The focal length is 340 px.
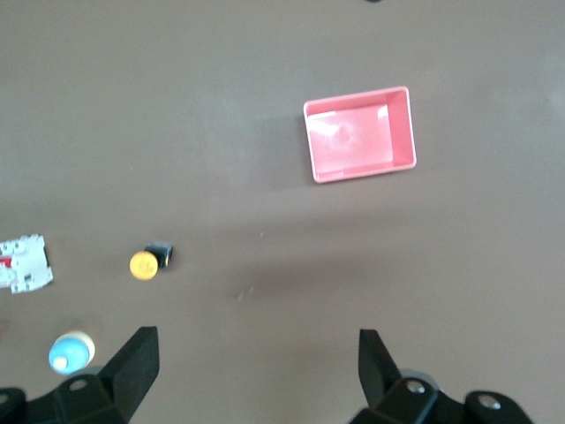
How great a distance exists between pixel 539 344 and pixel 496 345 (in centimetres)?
7.5

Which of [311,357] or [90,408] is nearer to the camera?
[90,408]

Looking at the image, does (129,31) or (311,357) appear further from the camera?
(311,357)

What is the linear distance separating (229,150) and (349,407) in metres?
0.482

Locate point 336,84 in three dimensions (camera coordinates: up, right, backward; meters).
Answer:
(0.198, 0.080, -0.523)

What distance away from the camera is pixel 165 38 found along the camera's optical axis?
51.1 centimetres

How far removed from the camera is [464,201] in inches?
21.58

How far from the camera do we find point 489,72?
0.524 metres

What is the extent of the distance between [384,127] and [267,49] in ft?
0.704

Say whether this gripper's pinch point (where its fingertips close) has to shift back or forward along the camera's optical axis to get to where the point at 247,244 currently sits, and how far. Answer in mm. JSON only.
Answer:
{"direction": "forward", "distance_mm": 388}

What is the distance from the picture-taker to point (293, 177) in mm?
540

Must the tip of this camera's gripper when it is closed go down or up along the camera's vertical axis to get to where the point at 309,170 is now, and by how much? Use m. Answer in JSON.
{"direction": "up", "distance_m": 0.128}

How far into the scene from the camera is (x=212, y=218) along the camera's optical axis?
0.547 metres

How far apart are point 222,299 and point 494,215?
46.4 centimetres

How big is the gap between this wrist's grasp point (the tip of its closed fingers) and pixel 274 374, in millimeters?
469

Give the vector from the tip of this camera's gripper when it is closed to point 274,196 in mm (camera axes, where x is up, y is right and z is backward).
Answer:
(86, -6, -380)

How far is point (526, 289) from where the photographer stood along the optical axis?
0.568 metres

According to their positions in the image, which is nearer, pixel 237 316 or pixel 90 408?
pixel 90 408

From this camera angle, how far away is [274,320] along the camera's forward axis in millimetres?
568

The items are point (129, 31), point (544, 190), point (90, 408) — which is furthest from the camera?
point (544, 190)

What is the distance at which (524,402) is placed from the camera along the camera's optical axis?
23.33 inches

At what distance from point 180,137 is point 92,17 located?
0.217 meters

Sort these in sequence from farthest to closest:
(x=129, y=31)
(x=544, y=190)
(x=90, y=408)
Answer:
(x=544, y=190)
(x=129, y=31)
(x=90, y=408)

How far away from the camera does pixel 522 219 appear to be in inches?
21.77

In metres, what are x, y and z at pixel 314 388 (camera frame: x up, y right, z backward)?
(-0.301, 0.052, -0.584)

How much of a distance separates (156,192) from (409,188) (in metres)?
0.401

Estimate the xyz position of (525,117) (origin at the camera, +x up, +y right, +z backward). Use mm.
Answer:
(150, 379, -533)
